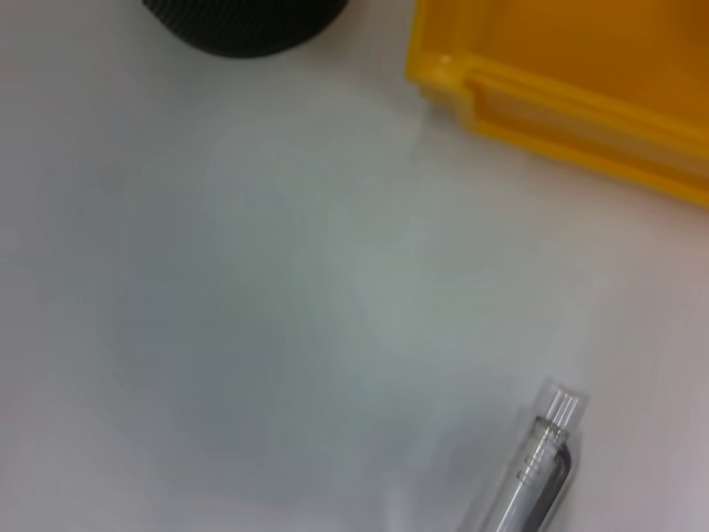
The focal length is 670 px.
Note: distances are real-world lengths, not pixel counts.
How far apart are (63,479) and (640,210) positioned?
0.208 metres

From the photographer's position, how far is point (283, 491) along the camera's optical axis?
8.61 inches

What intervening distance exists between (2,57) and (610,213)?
0.212 m

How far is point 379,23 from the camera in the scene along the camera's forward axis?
0.728 ft

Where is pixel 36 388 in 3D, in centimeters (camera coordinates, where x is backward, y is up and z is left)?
(-23.0, -4.1, 11.0)

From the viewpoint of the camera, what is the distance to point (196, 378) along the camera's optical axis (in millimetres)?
223

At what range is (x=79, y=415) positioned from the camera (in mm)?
228

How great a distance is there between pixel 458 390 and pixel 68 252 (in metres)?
0.139

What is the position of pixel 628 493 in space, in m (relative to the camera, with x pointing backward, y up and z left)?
(-0.208, -0.070, -0.082)

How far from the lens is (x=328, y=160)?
0.729ft

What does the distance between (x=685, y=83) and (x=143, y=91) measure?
0.577 ft

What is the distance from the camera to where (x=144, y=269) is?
227 mm

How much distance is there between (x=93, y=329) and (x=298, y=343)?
0.070 meters

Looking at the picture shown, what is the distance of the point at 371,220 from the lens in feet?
0.721

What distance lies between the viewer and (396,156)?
22.0cm

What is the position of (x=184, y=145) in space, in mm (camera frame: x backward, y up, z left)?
(-228, 41, 60)

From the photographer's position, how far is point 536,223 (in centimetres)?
21.4

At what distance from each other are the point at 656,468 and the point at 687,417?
0.018 m
